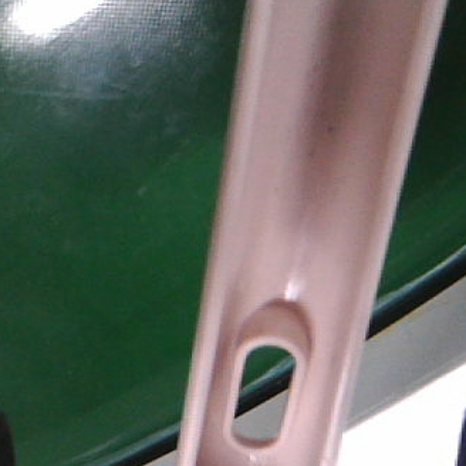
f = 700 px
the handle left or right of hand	right
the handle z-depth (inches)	4.6
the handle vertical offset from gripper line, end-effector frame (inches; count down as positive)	-2.6
